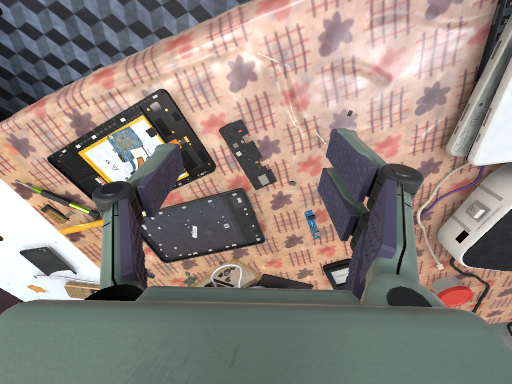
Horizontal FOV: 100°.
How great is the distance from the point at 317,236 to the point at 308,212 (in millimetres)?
60

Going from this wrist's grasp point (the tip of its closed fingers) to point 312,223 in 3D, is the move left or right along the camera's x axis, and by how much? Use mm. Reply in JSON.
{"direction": "right", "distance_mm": 99}

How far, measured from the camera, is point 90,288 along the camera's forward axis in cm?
47.2

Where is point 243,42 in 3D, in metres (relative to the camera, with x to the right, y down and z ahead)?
(-0.013, -0.159, 0.230)

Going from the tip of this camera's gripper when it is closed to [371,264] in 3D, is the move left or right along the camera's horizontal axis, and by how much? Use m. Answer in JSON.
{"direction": "right", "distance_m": 0.033}

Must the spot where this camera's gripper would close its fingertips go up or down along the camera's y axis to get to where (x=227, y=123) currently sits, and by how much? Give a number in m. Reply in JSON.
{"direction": "up", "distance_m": 0.074}

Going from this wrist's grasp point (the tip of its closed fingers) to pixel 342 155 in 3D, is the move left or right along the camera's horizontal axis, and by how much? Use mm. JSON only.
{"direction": "right", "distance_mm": 47}

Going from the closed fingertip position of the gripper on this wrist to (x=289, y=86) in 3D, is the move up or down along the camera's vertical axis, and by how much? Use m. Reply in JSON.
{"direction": "up", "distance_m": 0.109}

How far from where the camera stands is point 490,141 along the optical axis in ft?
0.824

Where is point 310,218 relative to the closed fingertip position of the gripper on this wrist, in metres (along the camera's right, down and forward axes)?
(0.093, 0.059, 0.235)

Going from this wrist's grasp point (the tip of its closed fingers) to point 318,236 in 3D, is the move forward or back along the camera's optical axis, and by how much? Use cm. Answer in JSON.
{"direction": "forward", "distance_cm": 26.3}

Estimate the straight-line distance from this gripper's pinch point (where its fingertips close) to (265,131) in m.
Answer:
0.168

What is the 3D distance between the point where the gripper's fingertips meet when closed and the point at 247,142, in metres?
0.172

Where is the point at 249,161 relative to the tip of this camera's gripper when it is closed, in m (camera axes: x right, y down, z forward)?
(-0.008, -0.029, 0.175)

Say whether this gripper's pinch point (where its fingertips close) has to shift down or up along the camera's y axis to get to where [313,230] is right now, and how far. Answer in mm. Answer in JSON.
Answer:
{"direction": "down", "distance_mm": 83}

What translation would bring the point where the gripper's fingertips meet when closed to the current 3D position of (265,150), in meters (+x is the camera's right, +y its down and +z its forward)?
(0.015, -0.043, 0.170)

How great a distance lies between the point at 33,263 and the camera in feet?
1.424

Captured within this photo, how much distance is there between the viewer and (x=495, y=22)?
0.705 feet
